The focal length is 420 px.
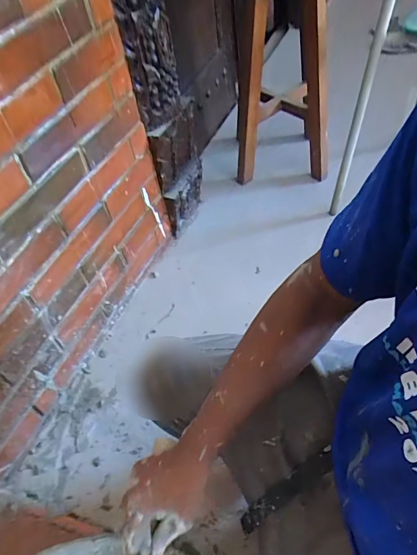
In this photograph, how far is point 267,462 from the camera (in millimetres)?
497

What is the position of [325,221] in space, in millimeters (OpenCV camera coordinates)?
(307, -144, 1097)

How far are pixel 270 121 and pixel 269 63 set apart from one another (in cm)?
65.6

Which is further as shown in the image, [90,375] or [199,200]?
[199,200]

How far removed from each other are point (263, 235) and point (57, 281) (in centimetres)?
53.2

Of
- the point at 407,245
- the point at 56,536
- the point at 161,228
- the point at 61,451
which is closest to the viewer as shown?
the point at 407,245

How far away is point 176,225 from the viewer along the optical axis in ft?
3.587

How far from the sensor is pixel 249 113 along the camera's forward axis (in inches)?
44.63

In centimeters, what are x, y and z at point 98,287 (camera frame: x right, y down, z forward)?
(-22.3, 2.5, 88.7)

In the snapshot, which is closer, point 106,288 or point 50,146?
point 50,146

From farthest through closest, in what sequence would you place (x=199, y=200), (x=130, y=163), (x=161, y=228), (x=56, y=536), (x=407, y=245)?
(x=199, y=200) > (x=161, y=228) > (x=130, y=163) > (x=56, y=536) > (x=407, y=245)

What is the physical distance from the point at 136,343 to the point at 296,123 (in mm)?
788

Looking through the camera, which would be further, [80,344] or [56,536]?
[80,344]

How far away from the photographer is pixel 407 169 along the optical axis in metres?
0.284

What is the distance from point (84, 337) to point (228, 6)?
41.15 inches

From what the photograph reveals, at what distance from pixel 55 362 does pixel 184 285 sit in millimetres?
342

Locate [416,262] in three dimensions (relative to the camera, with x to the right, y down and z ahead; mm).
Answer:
(145, -10, 283)

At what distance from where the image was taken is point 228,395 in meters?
0.450

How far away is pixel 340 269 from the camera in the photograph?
0.379 m

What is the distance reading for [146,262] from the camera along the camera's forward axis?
103.1cm

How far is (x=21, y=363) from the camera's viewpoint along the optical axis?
740 mm

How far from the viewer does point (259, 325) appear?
45.8 centimetres

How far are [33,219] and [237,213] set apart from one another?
58.2 centimetres
